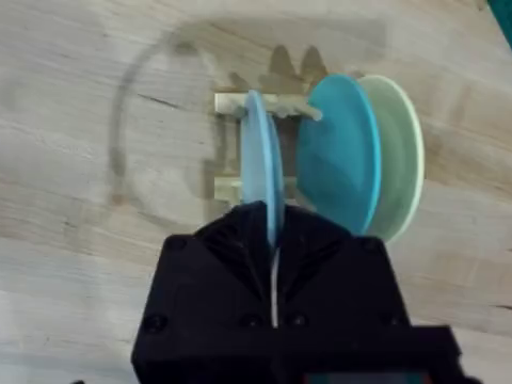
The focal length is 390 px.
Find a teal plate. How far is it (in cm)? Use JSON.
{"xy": [339, 160], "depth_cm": 24.7}
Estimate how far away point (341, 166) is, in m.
0.246
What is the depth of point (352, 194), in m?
0.235
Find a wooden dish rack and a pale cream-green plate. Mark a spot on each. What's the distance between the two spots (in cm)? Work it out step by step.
Wooden dish rack: at (234, 105), depth ~ 29.1 cm
Pale cream-green plate: at (401, 144), depth ~ 22.3 cm
Difference in the image plane ~ 10.8 cm
Depth difference = 29.1 - 22.3 = 6.8 cm
Distance = sqrt(difference in the image plane**2 + depth difference**2) = sqrt(10.8**2 + 6.8**2) = 12.8 cm
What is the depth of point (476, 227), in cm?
37.4
